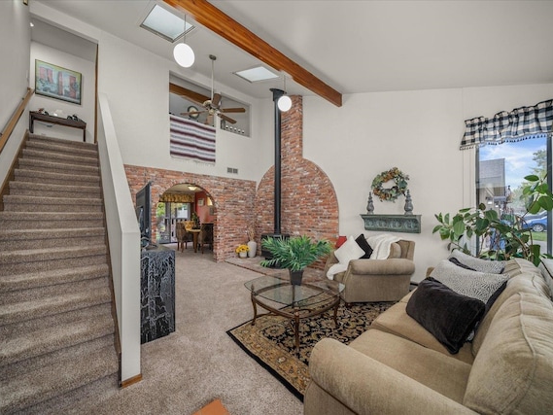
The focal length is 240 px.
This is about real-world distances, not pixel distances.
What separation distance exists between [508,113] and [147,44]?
610 cm

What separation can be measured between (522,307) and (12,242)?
365 centimetres

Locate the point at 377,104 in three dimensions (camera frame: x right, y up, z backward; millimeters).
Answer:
(1861, 1900, -4525)

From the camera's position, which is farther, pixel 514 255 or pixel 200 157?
pixel 200 157

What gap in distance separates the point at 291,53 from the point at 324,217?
3.04m

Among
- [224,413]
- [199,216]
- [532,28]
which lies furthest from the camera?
[199,216]

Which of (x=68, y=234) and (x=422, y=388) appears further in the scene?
(x=68, y=234)

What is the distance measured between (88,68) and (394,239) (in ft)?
23.8

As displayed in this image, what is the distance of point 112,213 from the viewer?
2.24m

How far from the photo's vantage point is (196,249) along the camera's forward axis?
7524 millimetres

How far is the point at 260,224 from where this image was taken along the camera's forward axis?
6467 millimetres

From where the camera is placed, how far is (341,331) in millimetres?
2400

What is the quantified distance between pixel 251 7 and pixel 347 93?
2.63m

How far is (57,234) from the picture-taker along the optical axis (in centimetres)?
240

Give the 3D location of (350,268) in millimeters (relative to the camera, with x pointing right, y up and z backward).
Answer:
(902, -751, -3002)

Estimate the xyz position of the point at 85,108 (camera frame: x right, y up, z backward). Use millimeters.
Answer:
(-4253, 2198, -5422)

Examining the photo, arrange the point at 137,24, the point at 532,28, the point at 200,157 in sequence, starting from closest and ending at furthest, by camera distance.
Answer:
the point at 532,28
the point at 137,24
the point at 200,157

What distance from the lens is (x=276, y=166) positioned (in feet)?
18.8

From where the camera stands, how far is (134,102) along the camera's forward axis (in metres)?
4.72

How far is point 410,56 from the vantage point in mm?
3219

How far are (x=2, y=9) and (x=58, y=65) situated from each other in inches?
128

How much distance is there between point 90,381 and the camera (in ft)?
5.25

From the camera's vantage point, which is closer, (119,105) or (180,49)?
(180,49)
